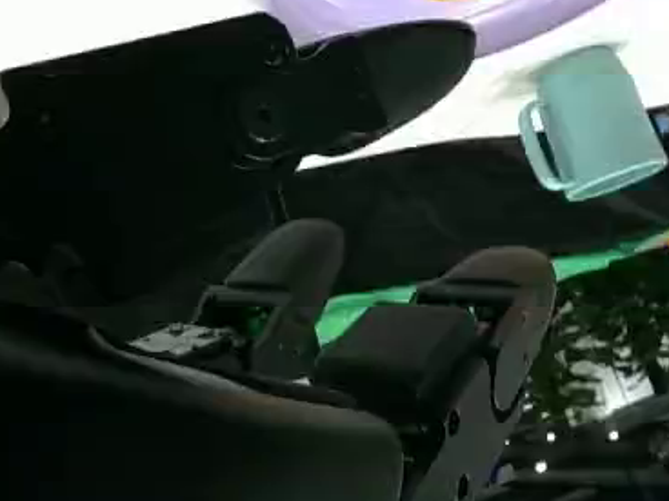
Q1. Find the depth of the surface at <559, 245>.
A1. 1008 mm

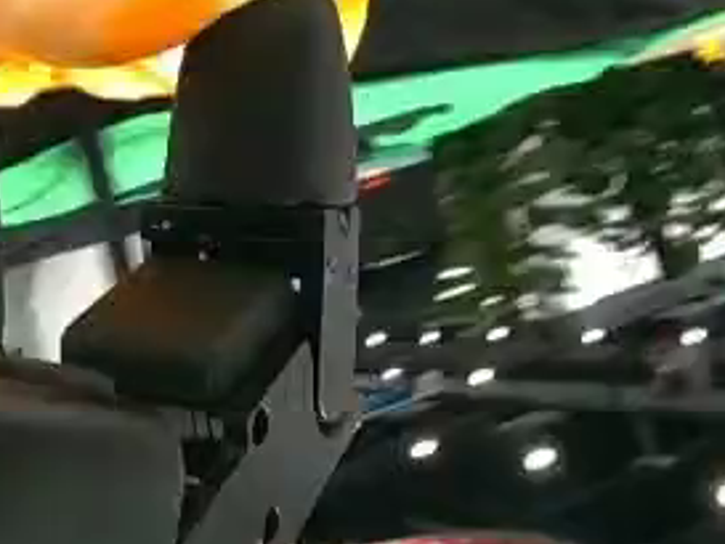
Q2. Find the depth of the surface at <641, 423>.
A2. 4941 mm

